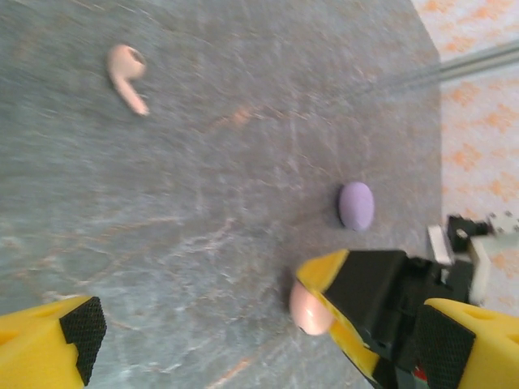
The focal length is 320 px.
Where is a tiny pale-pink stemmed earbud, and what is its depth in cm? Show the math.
Pixel: (126, 62)
Endpoints: (125, 46), (129, 106)
Span in the image = sqrt((129 - 125)^2 + (106 - 46)^2) = 60 px
True span: about 2.8 cm
Depth = focal length * true span / span in the image = 320 * 2.8 / 60 = 14.9 cm
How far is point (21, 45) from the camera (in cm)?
13.0
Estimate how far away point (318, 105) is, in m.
0.299
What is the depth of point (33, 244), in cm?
13.0
